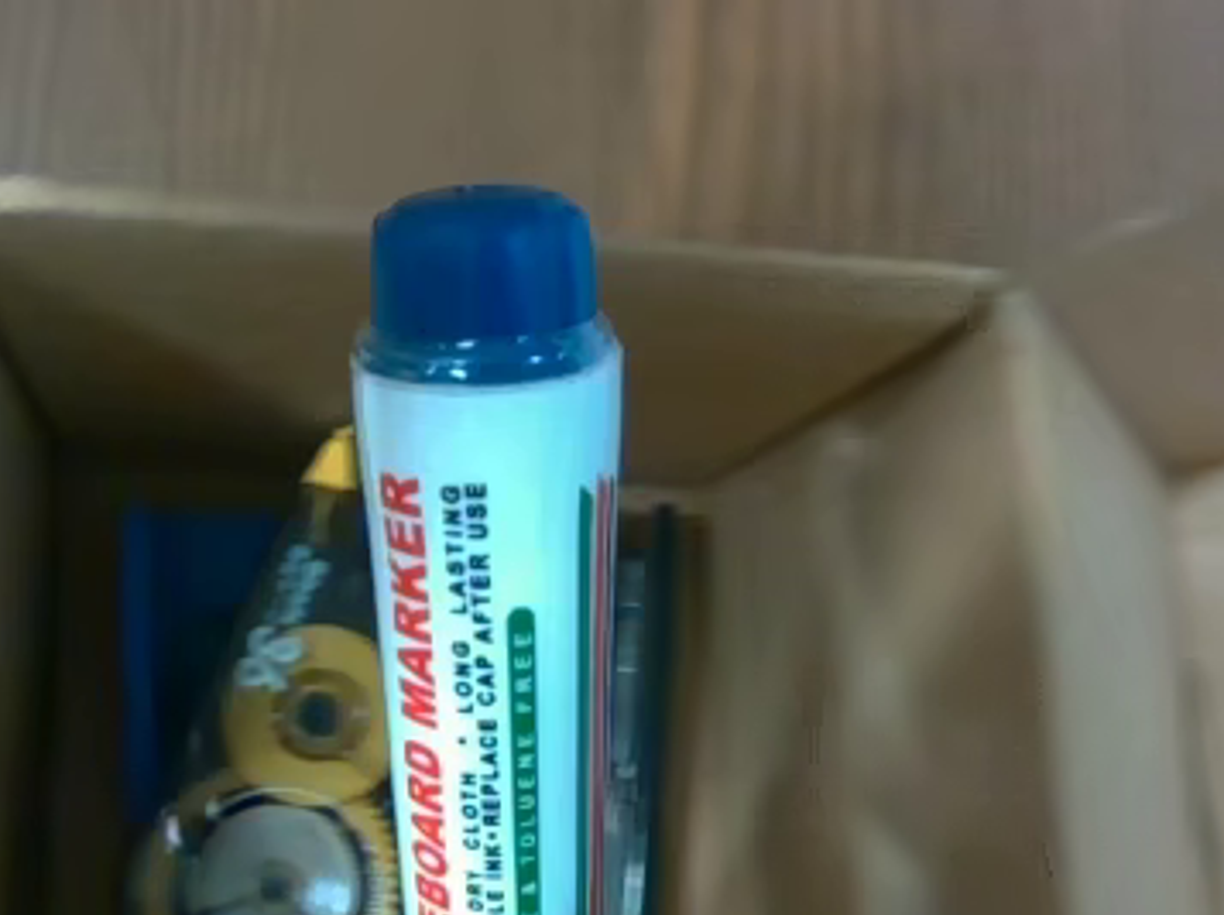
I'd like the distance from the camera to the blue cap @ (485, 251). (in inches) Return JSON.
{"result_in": 2.3}

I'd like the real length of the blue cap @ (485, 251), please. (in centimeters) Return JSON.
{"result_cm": 1.2}

